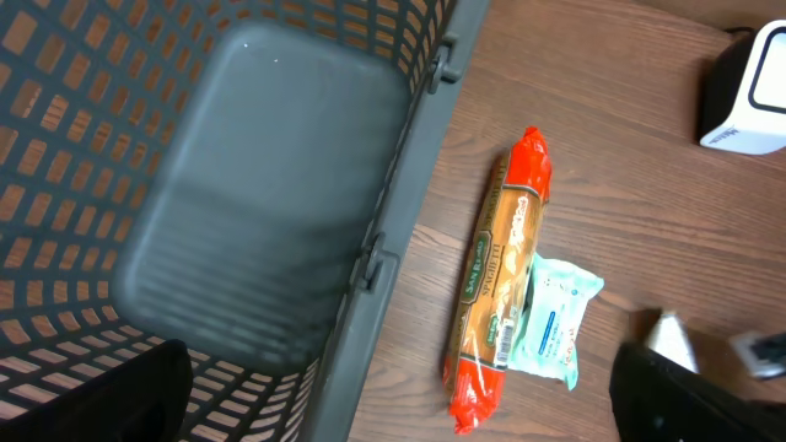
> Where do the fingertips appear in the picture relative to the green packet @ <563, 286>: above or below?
below
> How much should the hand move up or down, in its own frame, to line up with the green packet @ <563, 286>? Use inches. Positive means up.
-6.9
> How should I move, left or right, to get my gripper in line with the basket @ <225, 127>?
left
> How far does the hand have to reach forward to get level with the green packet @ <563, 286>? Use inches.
11.0
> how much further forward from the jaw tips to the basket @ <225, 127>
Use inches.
14.6
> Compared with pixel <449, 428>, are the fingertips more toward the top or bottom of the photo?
top
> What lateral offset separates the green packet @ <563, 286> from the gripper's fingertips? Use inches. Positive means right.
+7.0
